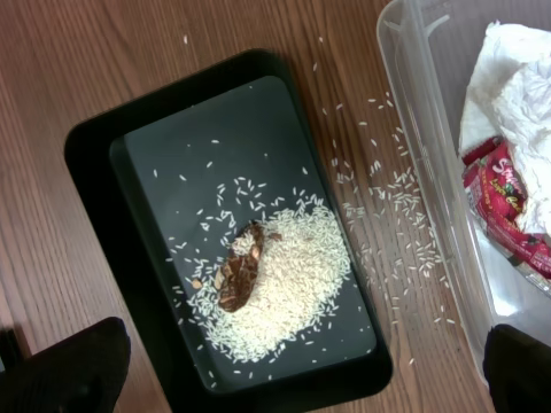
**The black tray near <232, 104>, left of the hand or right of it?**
I'm going with left.

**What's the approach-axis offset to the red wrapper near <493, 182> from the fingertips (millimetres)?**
Roughly 179 mm.

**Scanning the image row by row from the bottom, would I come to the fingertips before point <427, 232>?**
Yes.

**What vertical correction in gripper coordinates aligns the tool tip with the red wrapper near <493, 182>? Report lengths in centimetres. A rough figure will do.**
Go 3 cm down.

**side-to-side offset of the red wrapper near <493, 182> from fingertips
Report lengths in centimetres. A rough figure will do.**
I'd say 13 cm right.

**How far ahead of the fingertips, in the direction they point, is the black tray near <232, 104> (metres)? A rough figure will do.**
Looks like 0.24 m.

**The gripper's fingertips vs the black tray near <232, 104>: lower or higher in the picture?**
The gripper's fingertips are lower in the picture.

